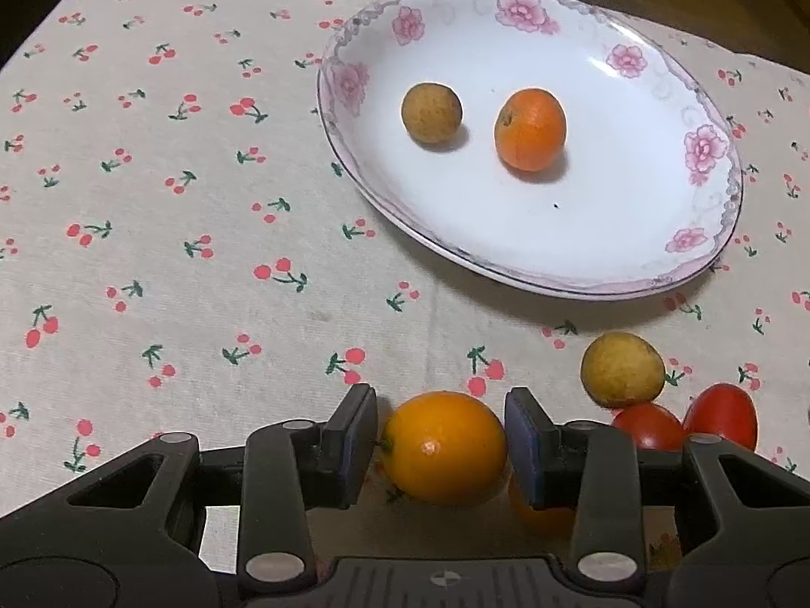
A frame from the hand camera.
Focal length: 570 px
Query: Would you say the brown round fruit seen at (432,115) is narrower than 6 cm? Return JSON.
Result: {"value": true}
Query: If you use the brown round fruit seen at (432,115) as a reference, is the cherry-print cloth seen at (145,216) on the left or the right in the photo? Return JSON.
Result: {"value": "left"}
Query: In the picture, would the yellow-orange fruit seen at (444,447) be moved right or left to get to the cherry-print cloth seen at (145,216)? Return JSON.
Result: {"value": "left"}
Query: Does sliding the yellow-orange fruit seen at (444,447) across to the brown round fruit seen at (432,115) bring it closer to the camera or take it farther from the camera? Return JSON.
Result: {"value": "farther"}
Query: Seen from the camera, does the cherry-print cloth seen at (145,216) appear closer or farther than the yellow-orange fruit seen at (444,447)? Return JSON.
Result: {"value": "farther"}
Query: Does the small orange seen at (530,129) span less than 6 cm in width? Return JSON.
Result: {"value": true}
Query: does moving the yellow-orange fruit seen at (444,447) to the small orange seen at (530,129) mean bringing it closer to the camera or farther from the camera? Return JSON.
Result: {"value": "farther"}
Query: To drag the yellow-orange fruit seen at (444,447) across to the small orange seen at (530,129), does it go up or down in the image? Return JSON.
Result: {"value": "up"}
